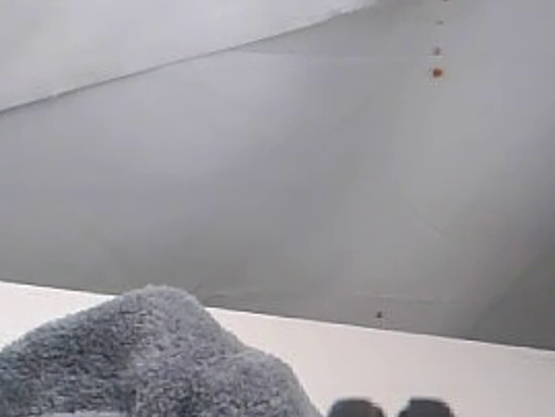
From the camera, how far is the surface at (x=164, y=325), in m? 0.381 m.
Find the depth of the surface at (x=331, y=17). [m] 0.920 m.
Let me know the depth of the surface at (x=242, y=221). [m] 0.987 m.
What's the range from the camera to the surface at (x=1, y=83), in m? 0.950 m.
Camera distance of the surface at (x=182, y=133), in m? 0.960 m.
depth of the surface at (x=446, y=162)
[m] 0.960 m.
